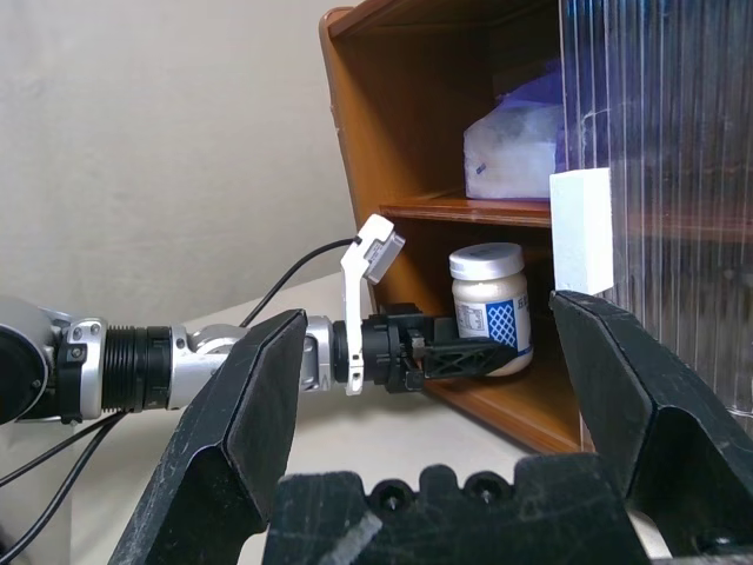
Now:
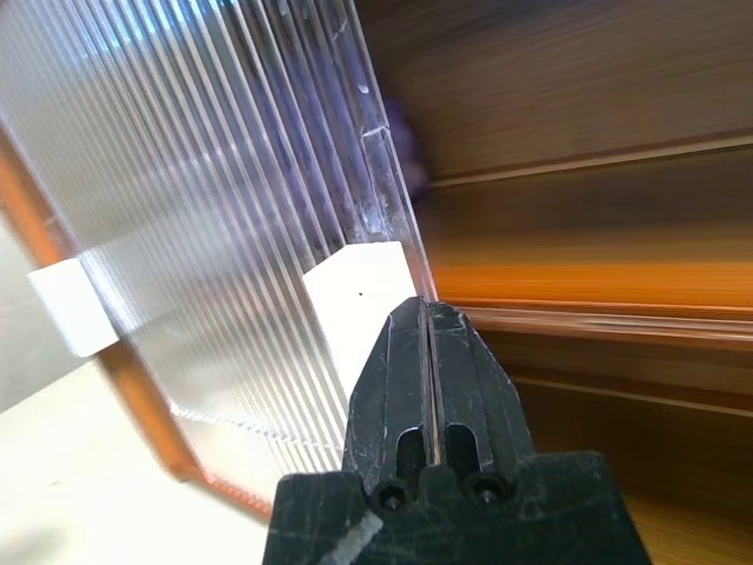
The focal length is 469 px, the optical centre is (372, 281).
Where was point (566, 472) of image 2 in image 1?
on the gripper
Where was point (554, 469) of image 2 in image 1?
on the gripper
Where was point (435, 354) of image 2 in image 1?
on the gripper
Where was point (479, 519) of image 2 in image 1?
on the gripper
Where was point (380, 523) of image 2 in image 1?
on the gripper
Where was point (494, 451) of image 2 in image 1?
on the gripper
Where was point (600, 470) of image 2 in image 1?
on the gripper
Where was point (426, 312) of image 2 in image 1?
on the gripper
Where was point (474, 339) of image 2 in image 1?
on the gripper
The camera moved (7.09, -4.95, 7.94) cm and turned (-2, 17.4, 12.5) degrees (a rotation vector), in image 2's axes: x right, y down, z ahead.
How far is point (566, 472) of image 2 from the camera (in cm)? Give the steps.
In image 1: it moves with the camera, so can't triangulate
Estimated depth ≈ 6.2 cm
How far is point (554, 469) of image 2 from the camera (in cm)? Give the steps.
In image 1: it moves with the camera, so can't triangulate
Estimated depth ≈ 6.3 cm
